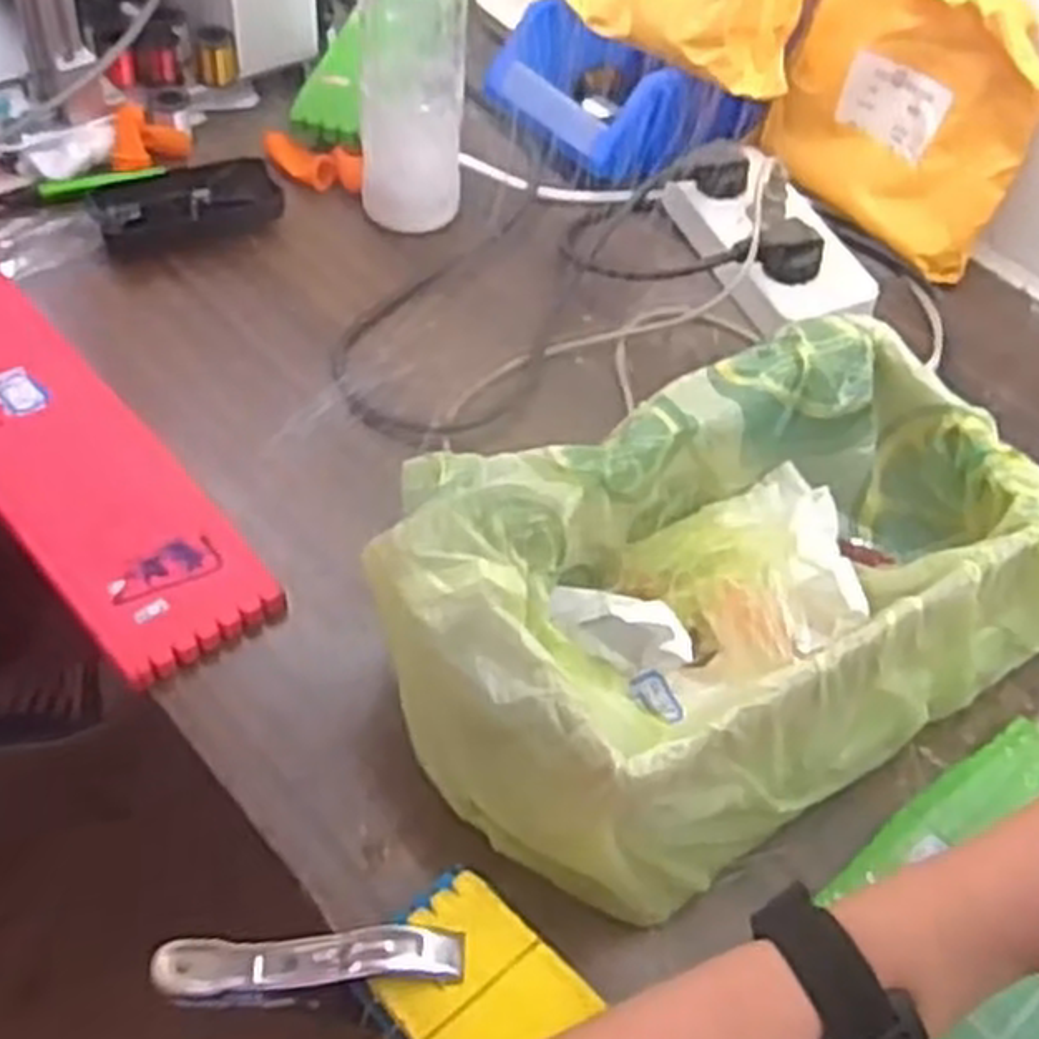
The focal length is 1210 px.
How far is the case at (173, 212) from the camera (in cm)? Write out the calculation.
Edges: (98, 226), (281, 186)
Actual size ≈ 11.4 cm
Apparent size = sqrt((281 - 98)^2 + (226 - 186)^2) = 187 px
Depth = focal length * actual size / apparent size = 1210 * 11.4 / 187 = 73.8 cm
